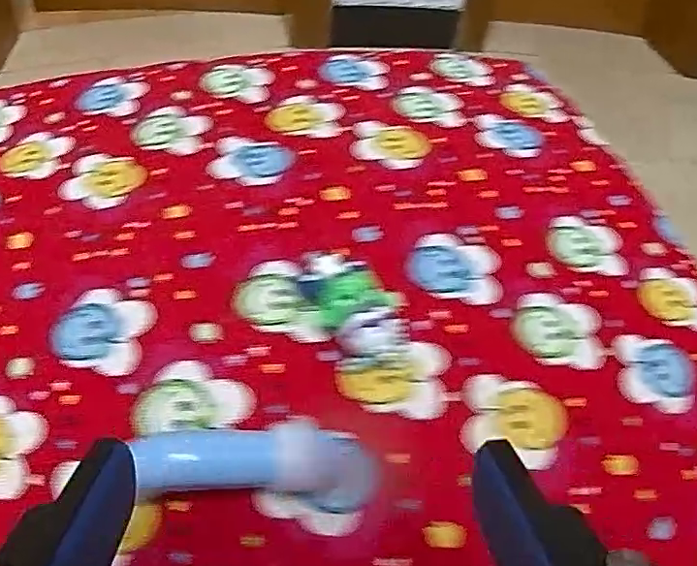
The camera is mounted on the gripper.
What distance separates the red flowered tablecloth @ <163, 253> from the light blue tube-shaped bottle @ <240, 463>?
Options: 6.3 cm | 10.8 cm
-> 10.8 cm
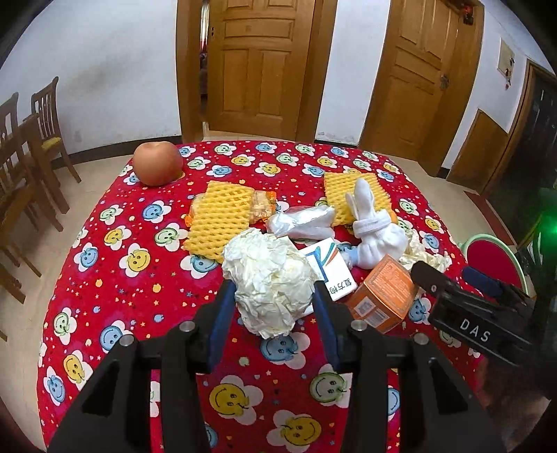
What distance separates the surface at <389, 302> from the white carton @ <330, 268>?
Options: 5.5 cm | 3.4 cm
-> 5.5 cm
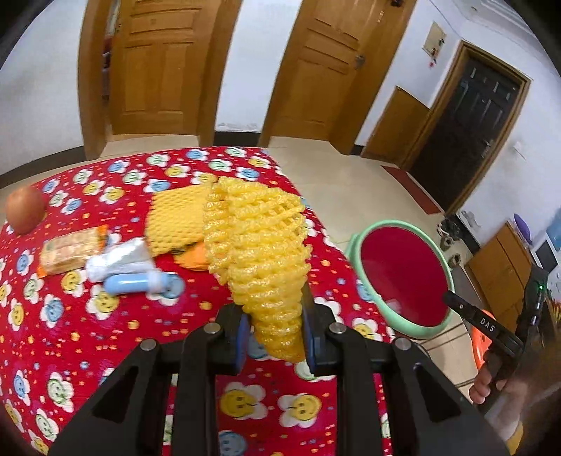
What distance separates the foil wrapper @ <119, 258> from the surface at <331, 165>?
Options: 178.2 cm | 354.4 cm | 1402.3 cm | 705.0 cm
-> 178.2 cm
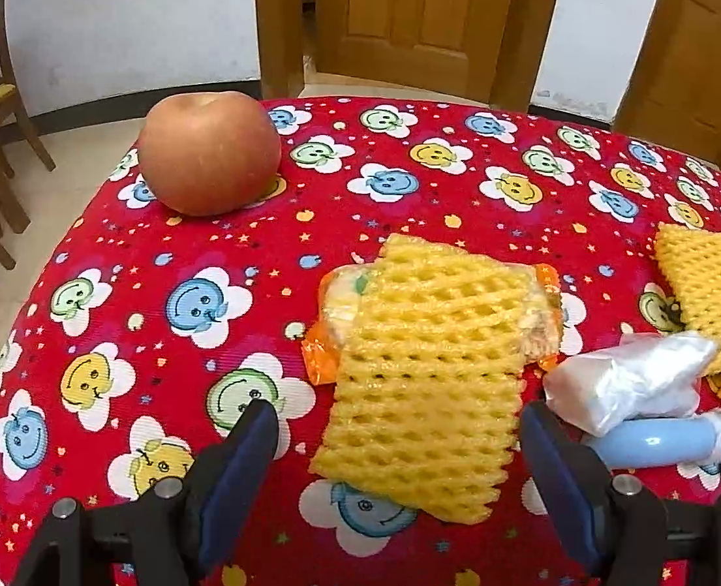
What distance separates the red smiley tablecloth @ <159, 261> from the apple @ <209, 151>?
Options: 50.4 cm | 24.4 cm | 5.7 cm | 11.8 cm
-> 5.7 cm
